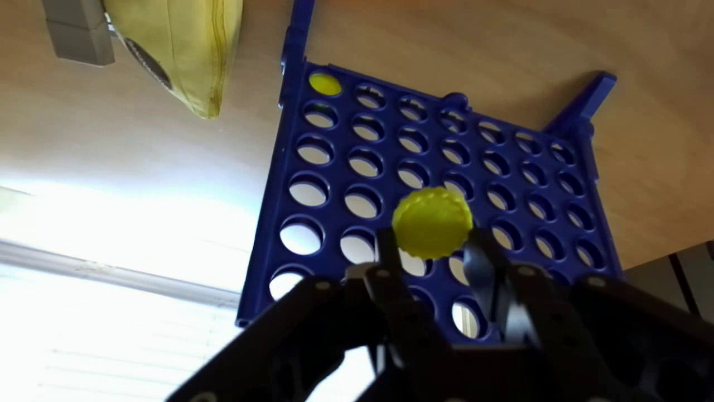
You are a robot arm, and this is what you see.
Input: Give the depth of the upright blue rack located at [337, 176] relative to the camera. Report lengths in inches.
Output: 9.8 inches
Input: Depth of the yellow disc located at [432, 220] from the viewer in inches?
Output: 6.4 inches
Input: Measure how far pixel [660, 84] and the upright blue rack located at [337, 176] are from each other. Report lengths in inches.
Output: 12.4 inches
Input: From the camera's point of view, is pixel [660, 84] more than 8 inches away? True or false?
Output: true
Input: Give me the depth of pixel [365, 226]. Report lengths in inches.
Output: 9.3 inches
Input: Tell me how far into the scene pixel [268, 280] sits, measured from the camera. Report lengths in inches.
Output: 7.9 inches
Input: Please estimate how far the yellow disc located at [432, 220] lies from pixel [485, 71]. Report lengths in inches.
Output: 9.8 inches
